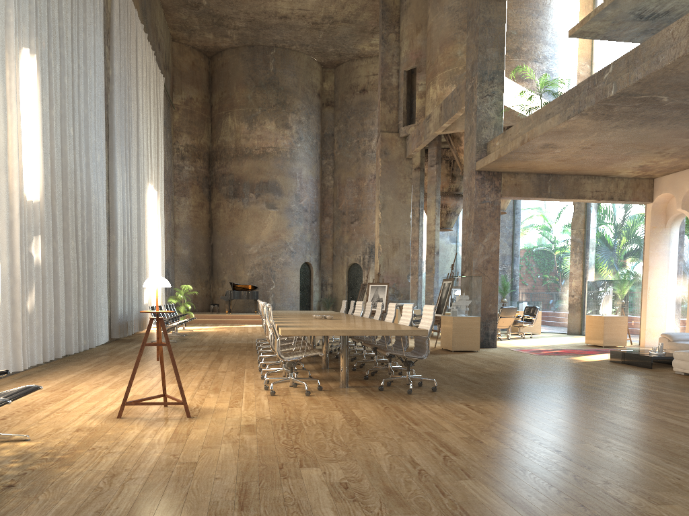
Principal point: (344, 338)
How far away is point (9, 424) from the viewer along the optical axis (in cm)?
502

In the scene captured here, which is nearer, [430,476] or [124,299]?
[430,476]

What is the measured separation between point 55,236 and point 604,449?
27.5 ft

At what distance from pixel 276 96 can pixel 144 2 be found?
7.65m

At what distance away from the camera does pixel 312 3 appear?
2113 centimetres

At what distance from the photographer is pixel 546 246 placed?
3537 centimetres

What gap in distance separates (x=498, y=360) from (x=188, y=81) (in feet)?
67.4

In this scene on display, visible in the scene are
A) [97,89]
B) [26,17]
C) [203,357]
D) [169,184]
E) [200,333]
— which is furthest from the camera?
[169,184]

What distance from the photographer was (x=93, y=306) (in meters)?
11.5

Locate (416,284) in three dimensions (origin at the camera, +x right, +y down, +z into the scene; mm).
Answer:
(2535, -1889, 20918)

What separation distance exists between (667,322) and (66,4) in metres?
31.1

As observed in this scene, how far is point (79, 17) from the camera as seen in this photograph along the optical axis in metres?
10.5

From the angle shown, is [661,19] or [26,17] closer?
[26,17]

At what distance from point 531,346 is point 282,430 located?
10061 millimetres

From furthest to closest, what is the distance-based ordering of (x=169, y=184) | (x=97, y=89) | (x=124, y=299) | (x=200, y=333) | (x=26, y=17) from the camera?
(x=169, y=184) > (x=200, y=333) > (x=124, y=299) > (x=97, y=89) > (x=26, y=17)

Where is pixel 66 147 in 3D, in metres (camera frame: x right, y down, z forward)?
(-4.54, -3.12, 9.67)

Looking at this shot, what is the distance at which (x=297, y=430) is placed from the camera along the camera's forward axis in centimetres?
491

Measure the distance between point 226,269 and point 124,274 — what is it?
462 inches

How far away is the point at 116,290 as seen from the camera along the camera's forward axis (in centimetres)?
1363

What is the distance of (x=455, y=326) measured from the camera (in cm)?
1198

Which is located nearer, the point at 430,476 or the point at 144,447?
the point at 430,476

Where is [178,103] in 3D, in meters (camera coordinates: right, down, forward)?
(-6.94, -9.84, 24.74)

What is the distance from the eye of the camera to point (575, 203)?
58.6 feet
